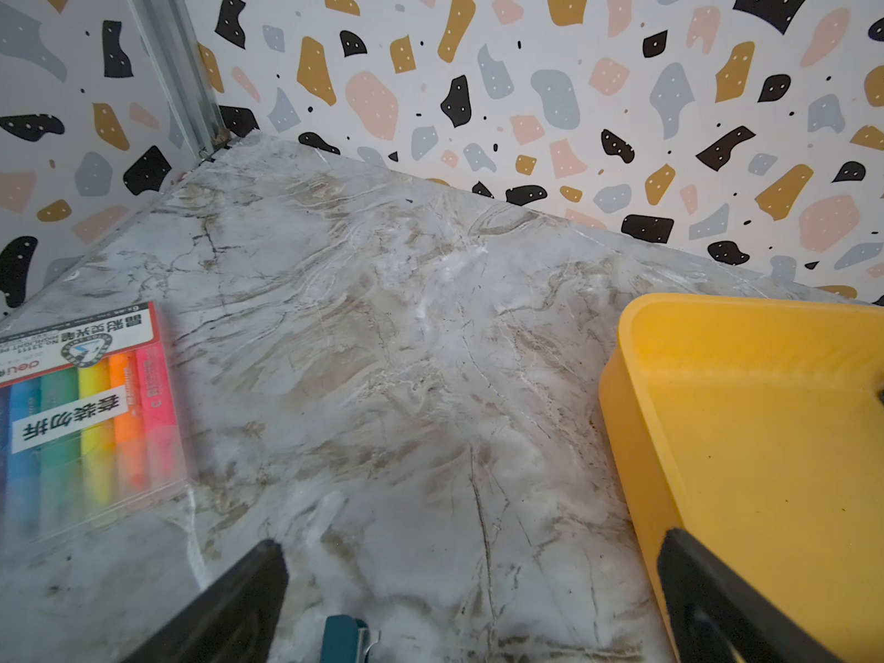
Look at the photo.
Please estimate the fingertips' distance from the rainbow highlighter packet @ [75, 445]. Use a full sentence.
The distance separating the rainbow highlighter packet @ [75, 445] from the fingertips is 232 millimetres.

